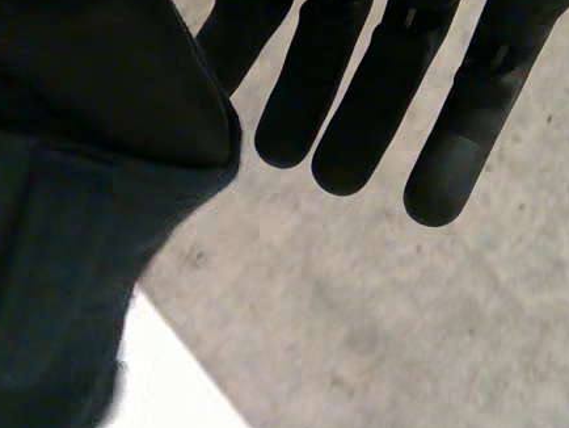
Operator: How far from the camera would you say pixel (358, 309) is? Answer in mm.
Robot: About 546 mm
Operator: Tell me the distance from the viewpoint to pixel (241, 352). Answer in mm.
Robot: About 564 mm
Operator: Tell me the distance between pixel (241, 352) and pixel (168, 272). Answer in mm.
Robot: About 120 mm
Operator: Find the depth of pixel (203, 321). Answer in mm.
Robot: About 570 mm
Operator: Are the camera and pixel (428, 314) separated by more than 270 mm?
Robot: Yep
